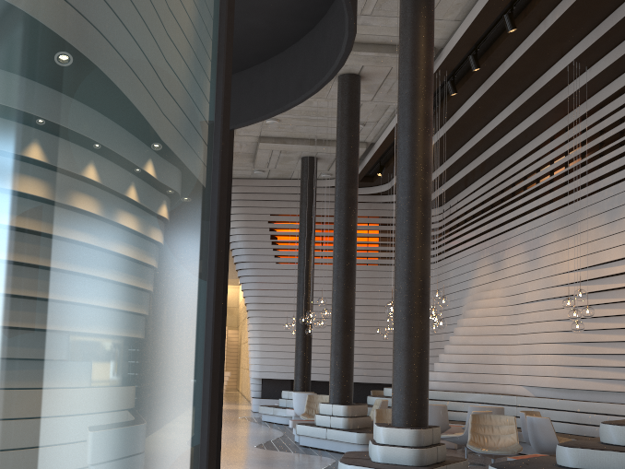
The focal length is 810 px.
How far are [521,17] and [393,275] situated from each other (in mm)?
10599

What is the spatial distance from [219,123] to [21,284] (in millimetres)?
572

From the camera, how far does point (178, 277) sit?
1.67 metres

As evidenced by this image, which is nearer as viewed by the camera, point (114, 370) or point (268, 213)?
point (114, 370)

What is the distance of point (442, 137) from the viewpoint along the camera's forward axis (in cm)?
1606

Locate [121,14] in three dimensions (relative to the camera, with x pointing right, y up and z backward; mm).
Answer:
(-385, 442, -1637)

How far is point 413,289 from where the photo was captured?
840 centimetres

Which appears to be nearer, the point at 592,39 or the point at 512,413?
the point at 592,39

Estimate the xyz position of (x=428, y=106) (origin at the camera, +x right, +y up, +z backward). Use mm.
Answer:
(1210, 1343, -8753)

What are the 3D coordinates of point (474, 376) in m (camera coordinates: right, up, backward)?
(3.02, -2.67, -15.36)

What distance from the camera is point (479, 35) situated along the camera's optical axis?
11668 millimetres

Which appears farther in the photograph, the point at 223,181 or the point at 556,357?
the point at 556,357

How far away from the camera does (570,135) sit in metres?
13.3

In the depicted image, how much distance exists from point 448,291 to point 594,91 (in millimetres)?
7710

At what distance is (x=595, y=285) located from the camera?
1211 centimetres

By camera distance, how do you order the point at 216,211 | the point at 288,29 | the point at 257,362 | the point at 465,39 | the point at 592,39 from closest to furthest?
the point at 216,211, the point at 288,29, the point at 592,39, the point at 465,39, the point at 257,362

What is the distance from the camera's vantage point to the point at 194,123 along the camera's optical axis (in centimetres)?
174

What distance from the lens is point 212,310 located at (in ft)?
5.61

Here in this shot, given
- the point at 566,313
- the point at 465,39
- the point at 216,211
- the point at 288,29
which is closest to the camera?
the point at 216,211

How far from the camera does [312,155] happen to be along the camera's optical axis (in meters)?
18.5

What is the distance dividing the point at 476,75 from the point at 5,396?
12509mm

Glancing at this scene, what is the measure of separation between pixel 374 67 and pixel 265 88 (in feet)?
31.2

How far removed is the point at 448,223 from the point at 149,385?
18.9 meters
